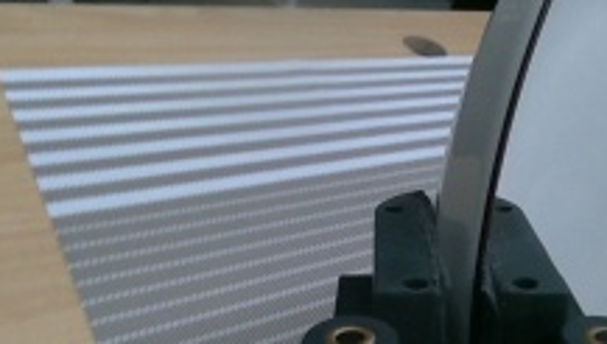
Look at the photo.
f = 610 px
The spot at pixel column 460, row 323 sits 0.08 m from the camera.
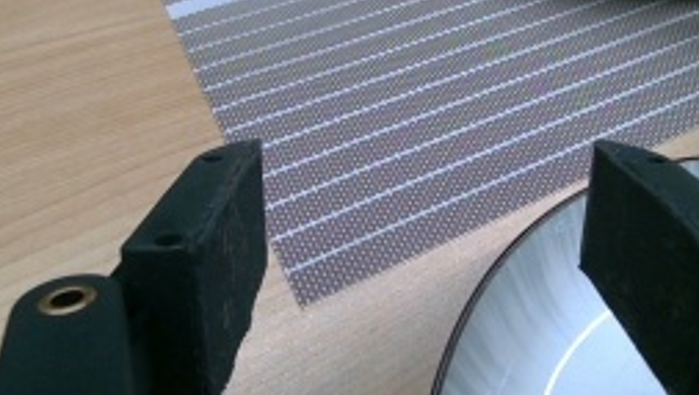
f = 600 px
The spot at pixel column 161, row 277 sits 0.07 m from the camera.
